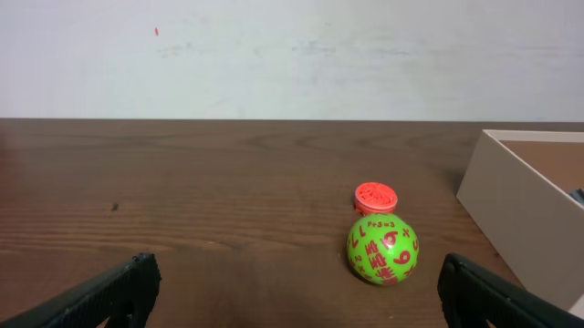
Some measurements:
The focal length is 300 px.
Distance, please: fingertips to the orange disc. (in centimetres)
29.1 cm.
